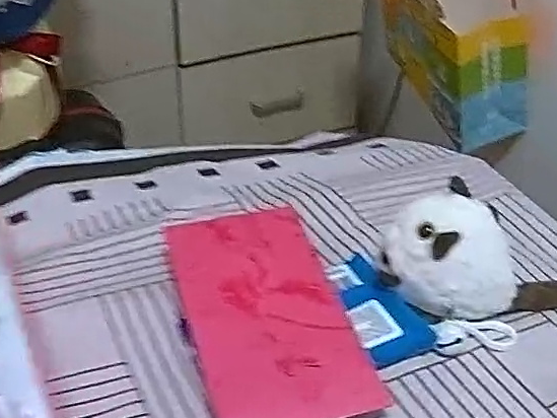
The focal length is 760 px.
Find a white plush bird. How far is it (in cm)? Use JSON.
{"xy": [448, 269], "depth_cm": 43.7}
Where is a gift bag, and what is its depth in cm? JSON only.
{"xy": [464, 56], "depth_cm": 86.8}
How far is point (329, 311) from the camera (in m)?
0.433
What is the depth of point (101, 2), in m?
1.042
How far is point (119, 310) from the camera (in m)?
0.450
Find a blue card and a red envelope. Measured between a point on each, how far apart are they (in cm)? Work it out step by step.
Blue card: pixel (388, 330), depth ≈ 43.1 cm
Red envelope: pixel (276, 325), depth ≈ 42.0 cm
Gap in the image plane ≈ 6.3 cm
Depth gap = 43.1 - 42.0 = 1.1 cm
Total distance = √(gap in the image plane² + depth gap²) = √(6.3² + 1.1²) = 6.4 cm
